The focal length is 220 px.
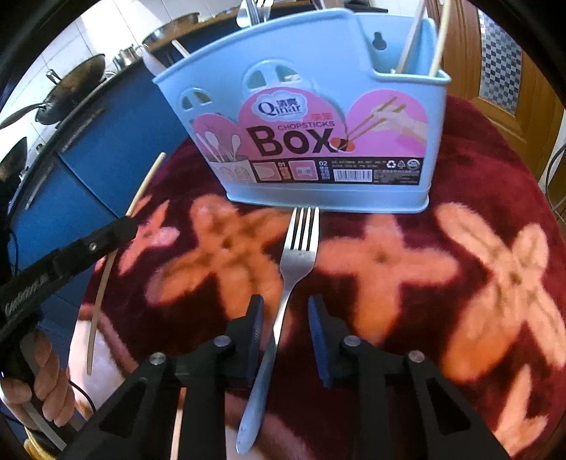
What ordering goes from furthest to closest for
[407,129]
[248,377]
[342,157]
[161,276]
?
[161,276], [342,157], [407,129], [248,377]

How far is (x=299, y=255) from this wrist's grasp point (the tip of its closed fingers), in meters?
0.037

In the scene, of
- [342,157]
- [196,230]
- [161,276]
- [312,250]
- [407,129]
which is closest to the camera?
[407,129]

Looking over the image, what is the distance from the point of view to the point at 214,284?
153 mm

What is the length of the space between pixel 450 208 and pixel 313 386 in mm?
164

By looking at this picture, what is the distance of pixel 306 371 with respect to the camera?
104 millimetres

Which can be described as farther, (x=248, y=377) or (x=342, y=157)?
(x=342, y=157)

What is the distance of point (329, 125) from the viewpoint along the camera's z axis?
0.107 meters

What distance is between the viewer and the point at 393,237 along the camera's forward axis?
5.35 inches

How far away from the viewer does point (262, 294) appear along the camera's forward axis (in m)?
0.139

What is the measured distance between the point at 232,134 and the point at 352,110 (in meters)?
0.080

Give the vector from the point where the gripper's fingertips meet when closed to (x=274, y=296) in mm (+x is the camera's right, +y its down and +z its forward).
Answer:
(-7, -4, 7)

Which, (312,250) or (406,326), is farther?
(312,250)

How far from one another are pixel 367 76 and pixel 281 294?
0.134 m

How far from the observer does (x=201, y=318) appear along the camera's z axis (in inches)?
5.49

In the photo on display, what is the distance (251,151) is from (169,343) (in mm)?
152

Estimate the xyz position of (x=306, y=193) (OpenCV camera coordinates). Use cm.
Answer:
(1.8, -4.0, 16.3)

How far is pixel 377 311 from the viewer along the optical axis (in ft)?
0.367

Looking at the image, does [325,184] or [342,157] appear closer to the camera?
[342,157]

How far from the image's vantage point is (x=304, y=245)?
151 mm

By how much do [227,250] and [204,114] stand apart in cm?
10.5

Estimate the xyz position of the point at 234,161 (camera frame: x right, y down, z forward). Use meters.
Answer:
(-0.039, -0.065, 0.157)

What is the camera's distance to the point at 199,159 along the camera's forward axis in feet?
0.932

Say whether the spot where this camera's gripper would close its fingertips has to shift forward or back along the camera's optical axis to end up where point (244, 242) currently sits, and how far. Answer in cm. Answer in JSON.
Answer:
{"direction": "forward", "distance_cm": 4.0}

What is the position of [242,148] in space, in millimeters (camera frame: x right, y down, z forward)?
(-30, -69, 142)

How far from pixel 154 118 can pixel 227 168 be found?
0.481 metres

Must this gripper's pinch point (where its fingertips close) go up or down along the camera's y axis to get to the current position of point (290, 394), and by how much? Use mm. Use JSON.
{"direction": "down", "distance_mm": 44}
